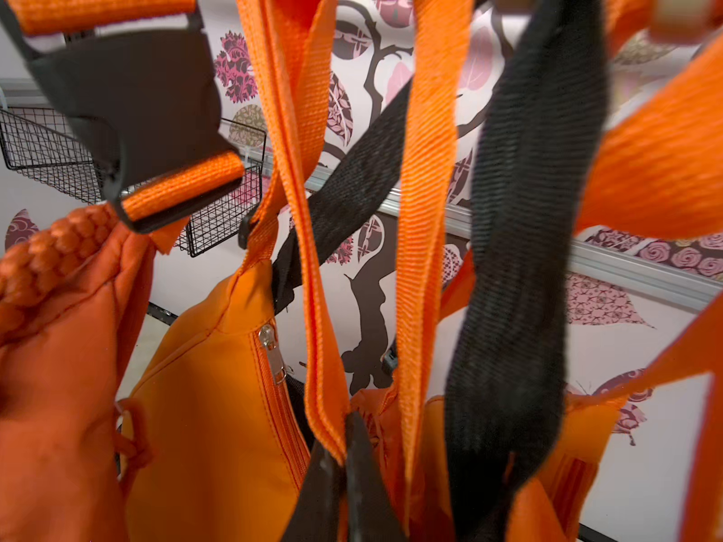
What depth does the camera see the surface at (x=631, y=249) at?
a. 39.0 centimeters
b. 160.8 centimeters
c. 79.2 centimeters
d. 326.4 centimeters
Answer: a.
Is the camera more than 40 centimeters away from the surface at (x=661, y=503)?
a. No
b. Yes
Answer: b.
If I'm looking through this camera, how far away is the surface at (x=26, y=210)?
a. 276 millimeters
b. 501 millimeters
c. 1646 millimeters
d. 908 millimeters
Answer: b.
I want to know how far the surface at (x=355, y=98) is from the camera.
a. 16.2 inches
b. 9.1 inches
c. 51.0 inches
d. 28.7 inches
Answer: a.
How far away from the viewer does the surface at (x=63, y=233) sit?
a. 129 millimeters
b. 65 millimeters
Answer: a.
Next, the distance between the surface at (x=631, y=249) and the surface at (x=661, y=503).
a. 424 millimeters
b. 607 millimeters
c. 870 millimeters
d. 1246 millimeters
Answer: a.
